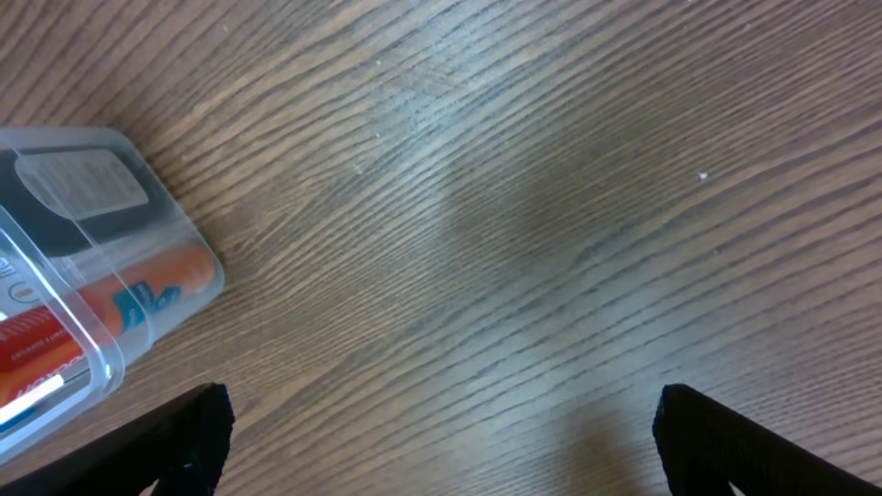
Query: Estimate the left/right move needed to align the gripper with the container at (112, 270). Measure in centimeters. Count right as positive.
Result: -14.2
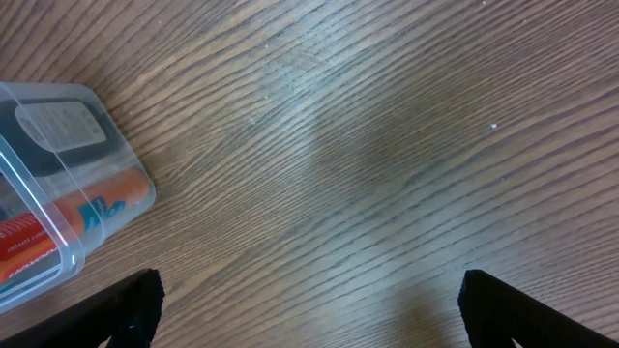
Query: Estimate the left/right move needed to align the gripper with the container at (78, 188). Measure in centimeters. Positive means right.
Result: -14.2
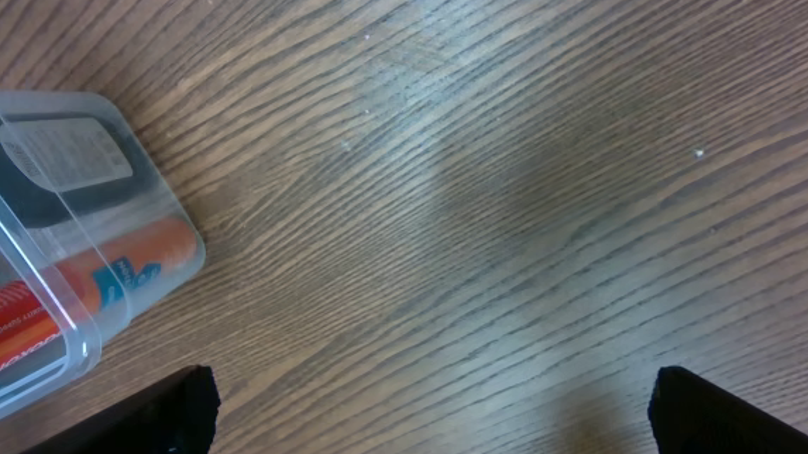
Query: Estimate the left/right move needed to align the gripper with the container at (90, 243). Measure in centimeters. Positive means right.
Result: -14.3
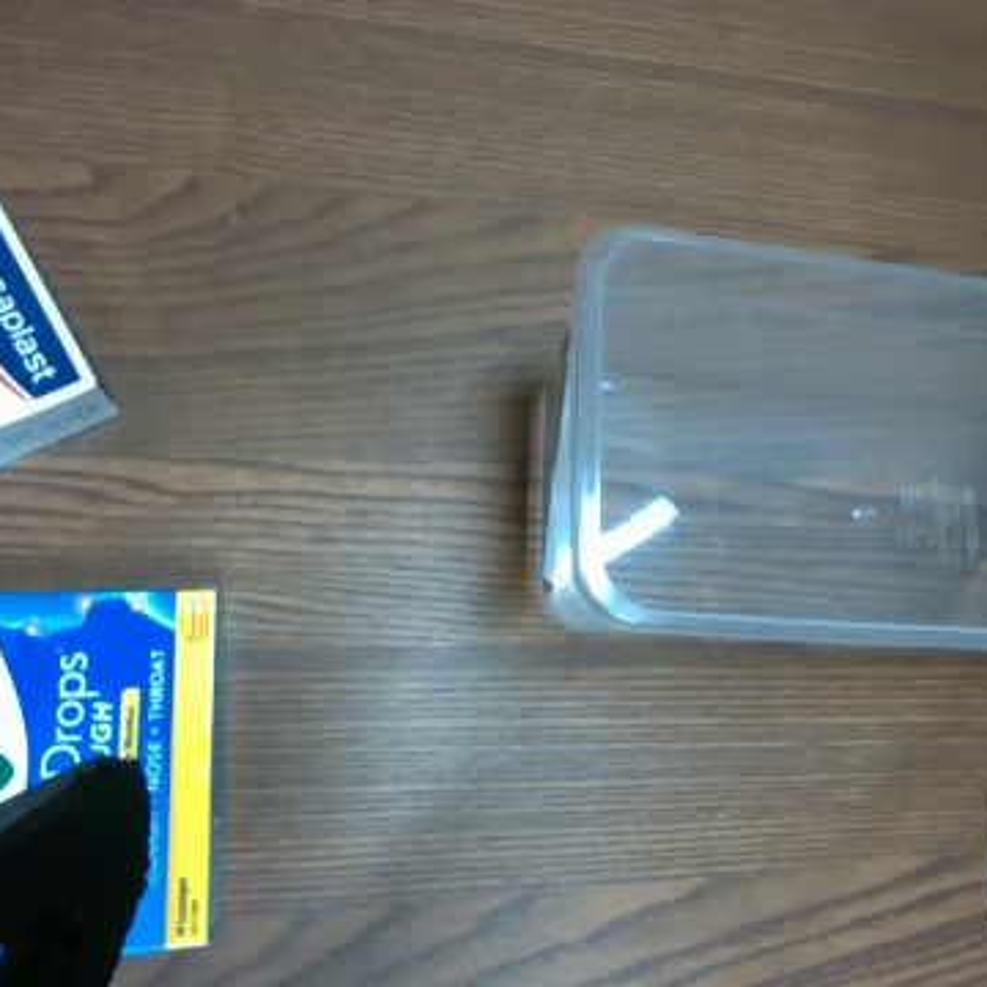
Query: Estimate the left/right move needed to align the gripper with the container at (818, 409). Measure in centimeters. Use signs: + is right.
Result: 11.5
